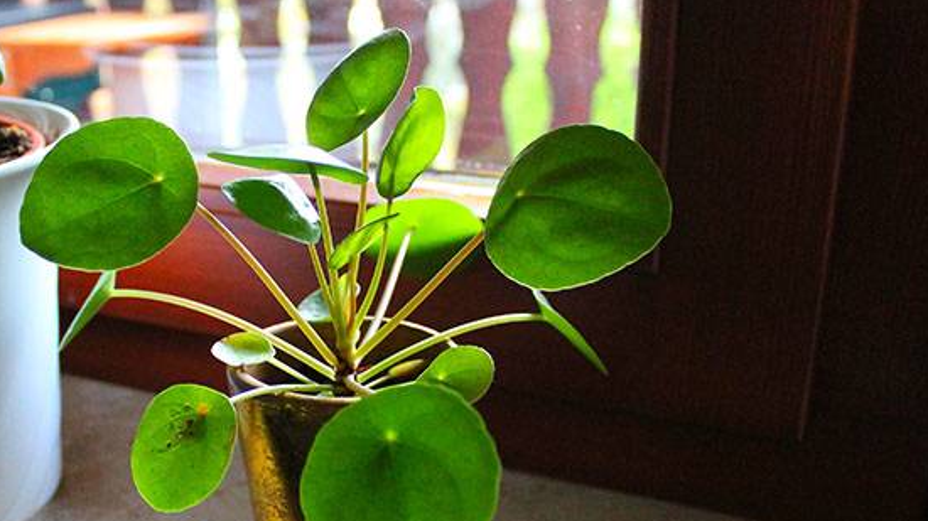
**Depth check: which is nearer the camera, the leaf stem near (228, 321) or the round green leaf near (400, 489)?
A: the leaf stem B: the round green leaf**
B

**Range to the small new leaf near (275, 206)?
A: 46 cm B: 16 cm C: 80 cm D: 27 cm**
A

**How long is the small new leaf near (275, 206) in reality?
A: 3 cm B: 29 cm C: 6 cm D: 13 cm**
A

